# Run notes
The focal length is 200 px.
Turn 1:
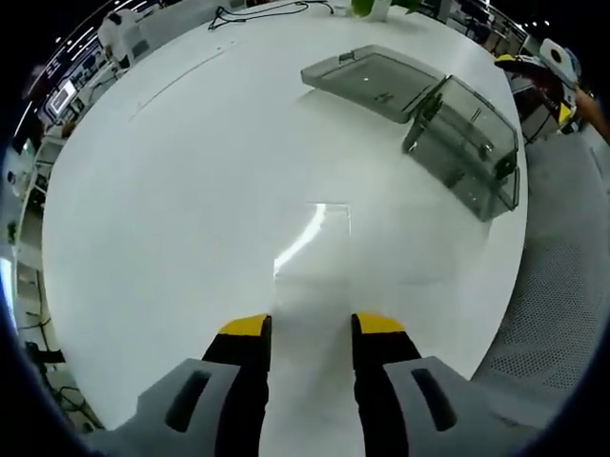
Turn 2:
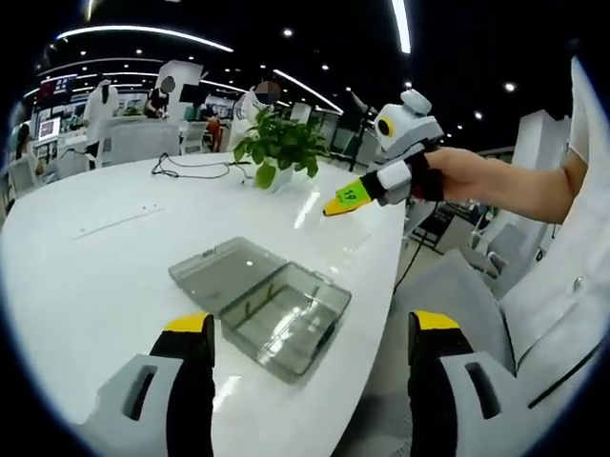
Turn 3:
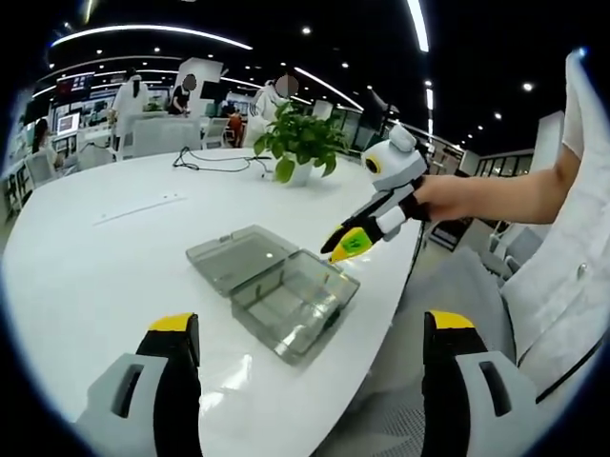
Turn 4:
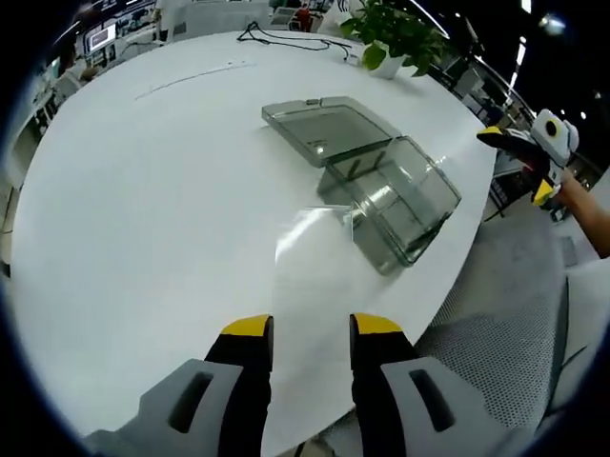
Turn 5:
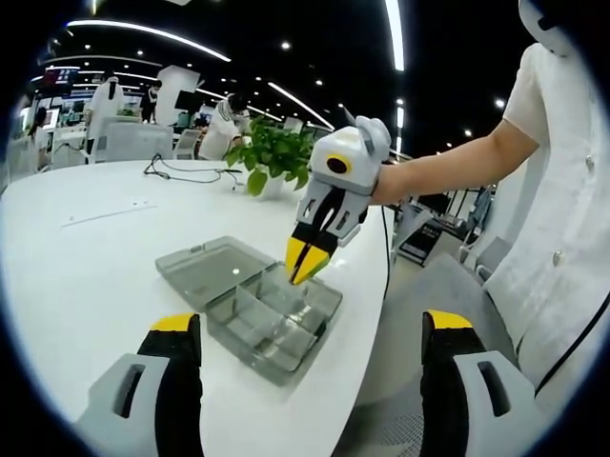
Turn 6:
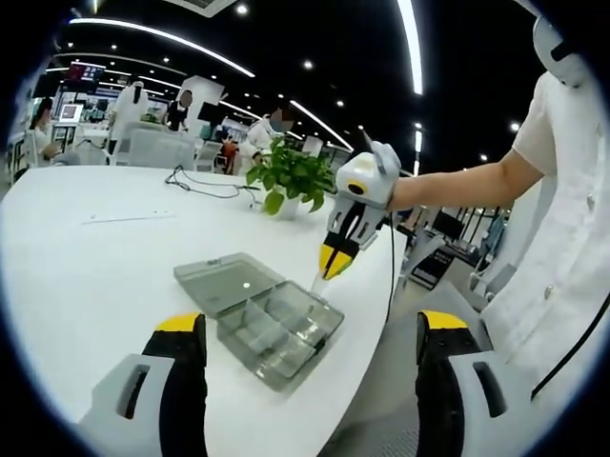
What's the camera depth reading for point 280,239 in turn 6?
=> 609 millimeters
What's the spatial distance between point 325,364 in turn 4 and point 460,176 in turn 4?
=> 435 millimeters
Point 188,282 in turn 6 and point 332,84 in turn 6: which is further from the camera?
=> Point 332,84 in turn 6
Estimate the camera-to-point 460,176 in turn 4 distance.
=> 337 millimeters
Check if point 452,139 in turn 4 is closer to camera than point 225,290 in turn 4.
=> No
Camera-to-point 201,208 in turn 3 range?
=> 457 millimeters
